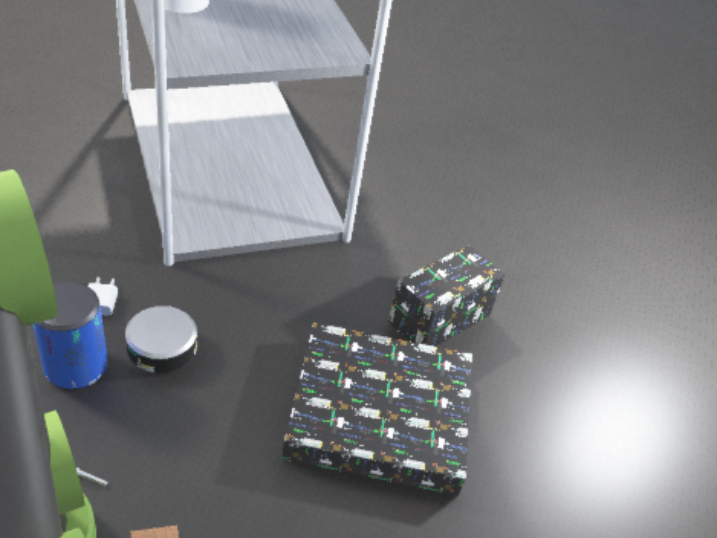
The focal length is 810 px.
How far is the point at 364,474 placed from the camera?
0.893m

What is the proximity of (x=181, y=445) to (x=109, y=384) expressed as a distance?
0.401 feet

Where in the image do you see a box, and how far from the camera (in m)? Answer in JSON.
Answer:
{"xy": [382, 410], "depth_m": 0.920}

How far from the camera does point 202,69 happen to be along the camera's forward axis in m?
0.924

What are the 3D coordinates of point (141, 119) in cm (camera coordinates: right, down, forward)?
(-35.2, -24.2, 129.9)

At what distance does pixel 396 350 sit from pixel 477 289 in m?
0.132

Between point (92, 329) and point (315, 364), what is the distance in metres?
0.259

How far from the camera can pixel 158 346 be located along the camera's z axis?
0.944 meters

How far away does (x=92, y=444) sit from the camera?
0.876m

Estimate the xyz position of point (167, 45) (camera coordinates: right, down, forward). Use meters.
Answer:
(-0.226, -0.265, 0.953)

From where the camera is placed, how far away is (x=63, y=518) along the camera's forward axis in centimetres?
75.2

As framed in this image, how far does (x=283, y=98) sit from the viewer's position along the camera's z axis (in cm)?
142.5

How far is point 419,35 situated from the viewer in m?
1.653

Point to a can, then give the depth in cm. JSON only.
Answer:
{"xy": [161, 340], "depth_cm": 95.1}

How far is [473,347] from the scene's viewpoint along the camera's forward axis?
3.473 feet
